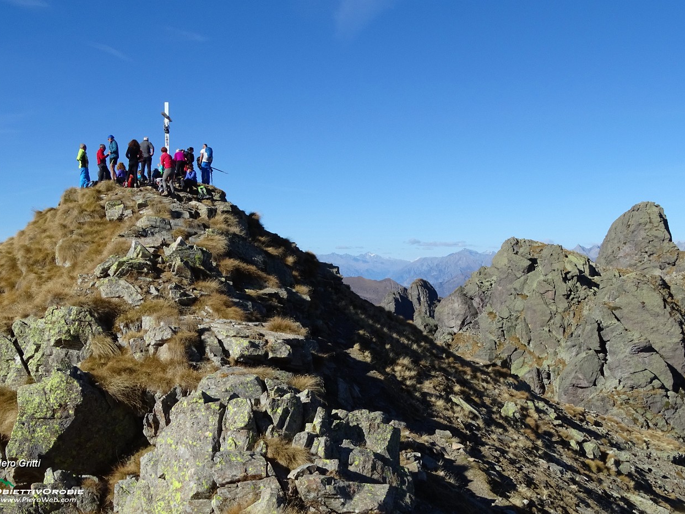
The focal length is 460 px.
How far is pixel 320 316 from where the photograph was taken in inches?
1039

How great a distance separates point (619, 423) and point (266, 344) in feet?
111

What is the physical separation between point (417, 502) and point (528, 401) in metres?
21.0

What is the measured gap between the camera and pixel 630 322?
213 feet

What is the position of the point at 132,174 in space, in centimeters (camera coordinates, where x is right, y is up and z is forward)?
(-1516, 596, 3290)

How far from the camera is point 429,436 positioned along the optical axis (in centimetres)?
1818

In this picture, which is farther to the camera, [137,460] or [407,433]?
[407,433]

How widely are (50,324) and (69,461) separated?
5.48 metres

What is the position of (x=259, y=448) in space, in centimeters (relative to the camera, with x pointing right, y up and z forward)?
(-181, -414, 991)

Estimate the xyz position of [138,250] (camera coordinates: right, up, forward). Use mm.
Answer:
(-8791, 279, 19595)

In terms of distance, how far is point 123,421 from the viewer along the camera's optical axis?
12259 mm

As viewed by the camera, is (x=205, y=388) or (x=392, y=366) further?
(x=392, y=366)

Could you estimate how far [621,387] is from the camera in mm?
55099

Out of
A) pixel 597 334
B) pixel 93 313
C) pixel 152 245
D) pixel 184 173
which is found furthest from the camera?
pixel 597 334

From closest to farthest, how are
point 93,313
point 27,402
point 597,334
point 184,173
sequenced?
1. point 27,402
2. point 93,313
3. point 184,173
4. point 597,334

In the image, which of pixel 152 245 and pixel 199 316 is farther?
pixel 152 245

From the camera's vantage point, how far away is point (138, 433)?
40.7 ft

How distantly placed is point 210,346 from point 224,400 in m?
3.91

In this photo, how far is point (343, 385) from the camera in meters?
17.3

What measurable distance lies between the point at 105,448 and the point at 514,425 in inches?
791

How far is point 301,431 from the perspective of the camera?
35.5 feet

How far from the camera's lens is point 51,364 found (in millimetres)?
14235

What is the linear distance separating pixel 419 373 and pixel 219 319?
13.3 meters
